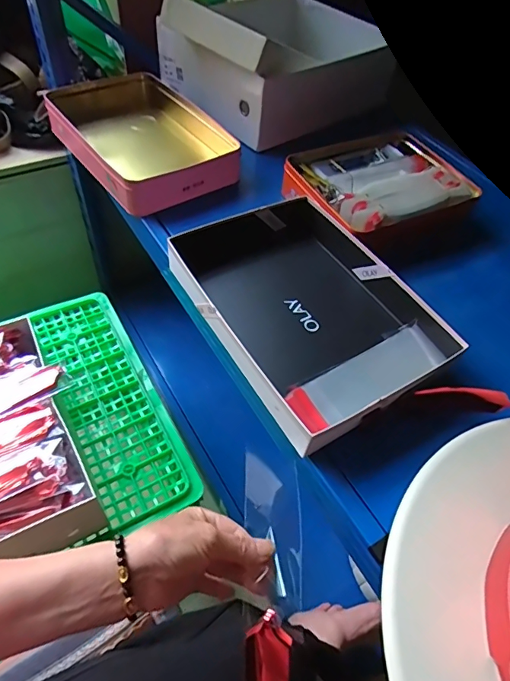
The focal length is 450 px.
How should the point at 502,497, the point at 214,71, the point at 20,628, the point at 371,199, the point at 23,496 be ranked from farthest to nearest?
the point at 214,71 → the point at 371,199 → the point at 23,496 → the point at 502,497 → the point at 20,628

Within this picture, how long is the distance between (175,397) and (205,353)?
6.75 inches

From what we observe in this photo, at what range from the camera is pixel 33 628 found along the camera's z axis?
29.8 cm

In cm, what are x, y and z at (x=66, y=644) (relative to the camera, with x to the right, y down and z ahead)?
(-19.5, 31.4, 46.7)

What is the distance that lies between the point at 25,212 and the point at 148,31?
0.500 m

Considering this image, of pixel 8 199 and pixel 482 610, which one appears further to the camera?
pixel 8 199

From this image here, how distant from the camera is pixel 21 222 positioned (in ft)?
3.637

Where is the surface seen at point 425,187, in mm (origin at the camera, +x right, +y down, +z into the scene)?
(243, -218, 646)

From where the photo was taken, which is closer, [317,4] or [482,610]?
[482,610]

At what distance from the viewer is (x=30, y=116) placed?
974 millimetres

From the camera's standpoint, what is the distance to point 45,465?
1.888 feet

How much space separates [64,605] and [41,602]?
1.5cm

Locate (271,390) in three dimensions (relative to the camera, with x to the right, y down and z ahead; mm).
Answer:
(17, 51, 461)

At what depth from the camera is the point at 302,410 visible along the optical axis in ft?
1.545

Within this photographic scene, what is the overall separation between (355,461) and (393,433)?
0.053 meters

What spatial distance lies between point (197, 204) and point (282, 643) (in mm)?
578

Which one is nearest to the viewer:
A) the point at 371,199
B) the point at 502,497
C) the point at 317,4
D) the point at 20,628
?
the point at 20,628

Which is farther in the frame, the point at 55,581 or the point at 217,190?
the point at 217,190

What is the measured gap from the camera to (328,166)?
712mm

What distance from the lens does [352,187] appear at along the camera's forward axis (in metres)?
0.658

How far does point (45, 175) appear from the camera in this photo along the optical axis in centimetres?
100.9

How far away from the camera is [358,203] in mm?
611

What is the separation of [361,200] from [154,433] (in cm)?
46.4
